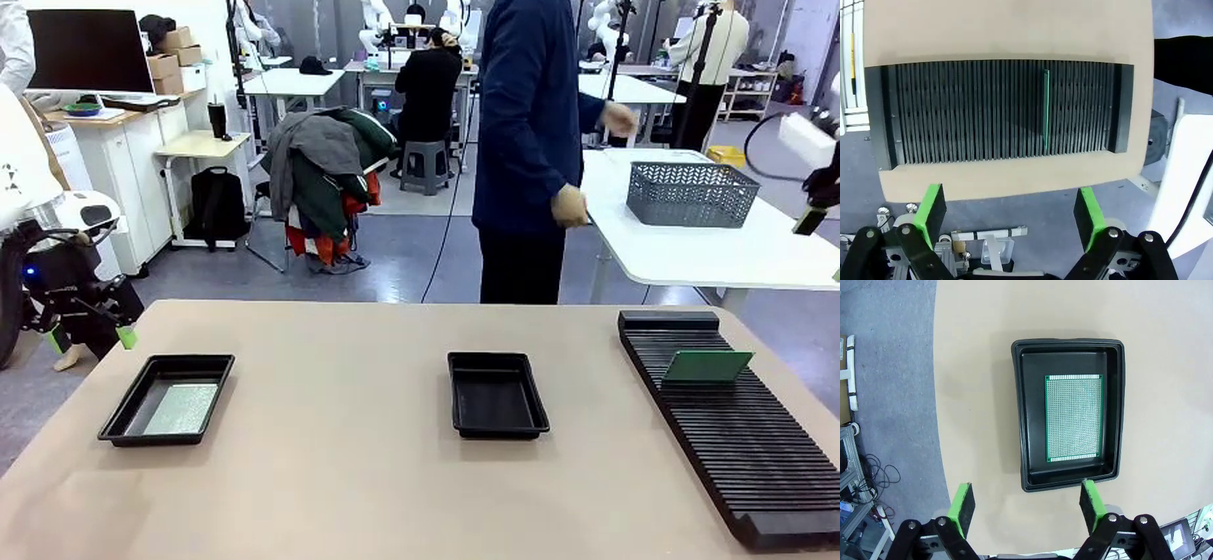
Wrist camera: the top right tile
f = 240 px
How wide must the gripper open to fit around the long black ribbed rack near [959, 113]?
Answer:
About 177 mm
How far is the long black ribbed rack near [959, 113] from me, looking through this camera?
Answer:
About 409 mm
